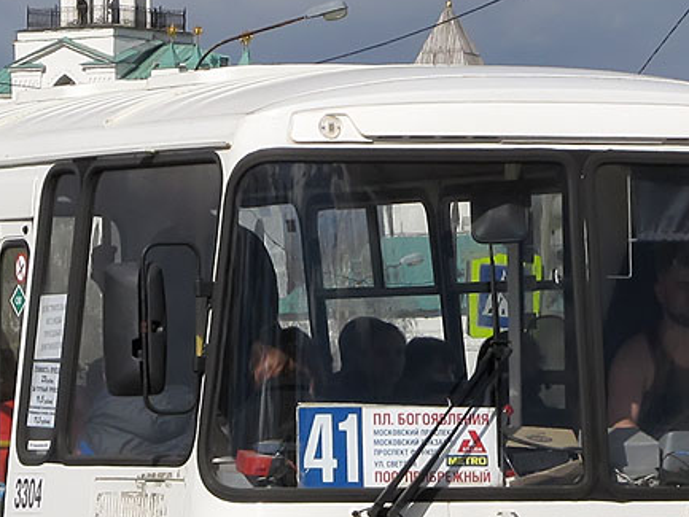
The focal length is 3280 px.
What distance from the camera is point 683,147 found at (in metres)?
9.99

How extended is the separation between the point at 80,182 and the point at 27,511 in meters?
1.08

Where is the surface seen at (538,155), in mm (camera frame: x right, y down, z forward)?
(582, -310, 9856)

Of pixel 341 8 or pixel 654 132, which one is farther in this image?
pixel 341 8

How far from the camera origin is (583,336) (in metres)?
9.72

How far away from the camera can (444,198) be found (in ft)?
32.4

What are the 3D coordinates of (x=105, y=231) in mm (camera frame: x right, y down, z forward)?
(-760, -86, 10462)

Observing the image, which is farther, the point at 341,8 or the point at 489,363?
the point at 341,8

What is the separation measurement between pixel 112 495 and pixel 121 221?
2.97ft

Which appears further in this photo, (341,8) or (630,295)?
(341,8)

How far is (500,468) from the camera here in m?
9.59

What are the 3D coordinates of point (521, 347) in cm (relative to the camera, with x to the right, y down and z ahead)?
(52, 26, 972)

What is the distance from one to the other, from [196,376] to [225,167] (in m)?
0.63

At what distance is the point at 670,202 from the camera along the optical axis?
9.98 metres

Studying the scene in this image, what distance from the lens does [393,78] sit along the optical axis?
10.2 m

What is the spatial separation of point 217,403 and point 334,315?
436mm

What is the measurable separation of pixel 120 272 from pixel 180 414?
0.47 meters

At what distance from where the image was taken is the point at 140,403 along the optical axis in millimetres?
10012

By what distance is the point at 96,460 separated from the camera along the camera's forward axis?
10.2 metres

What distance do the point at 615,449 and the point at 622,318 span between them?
40cm

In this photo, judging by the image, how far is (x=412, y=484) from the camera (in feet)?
31.0
